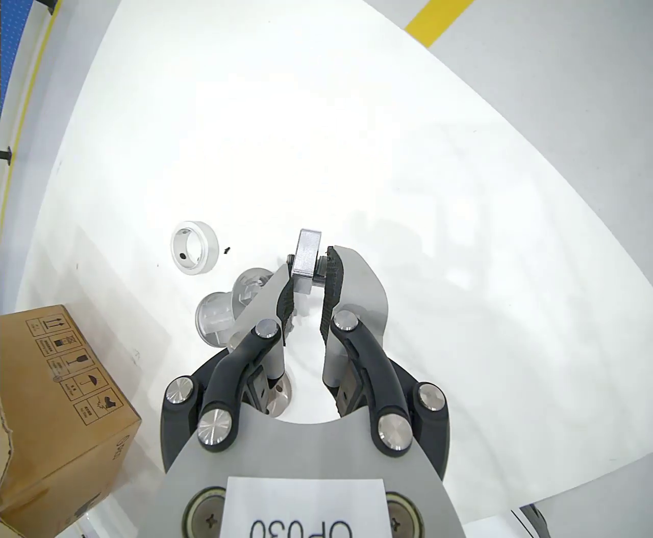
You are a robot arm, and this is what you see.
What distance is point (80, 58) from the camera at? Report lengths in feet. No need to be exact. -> Looking through the camera, point (80, 58) is about 5 feet away.
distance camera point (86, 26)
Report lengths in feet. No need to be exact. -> The distance between the lens and point (86, 26) is 5 feet.
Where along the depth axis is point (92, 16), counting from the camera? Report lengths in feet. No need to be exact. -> The distance between the lens and point (92, 16) is 4 feet.
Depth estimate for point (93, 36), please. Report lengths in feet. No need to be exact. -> From the lens, point (93, 36) is about 4 feet away.
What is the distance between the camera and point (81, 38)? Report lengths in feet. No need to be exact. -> Relative to the camera, point (81, 38) sits at a depth of 5 feet.
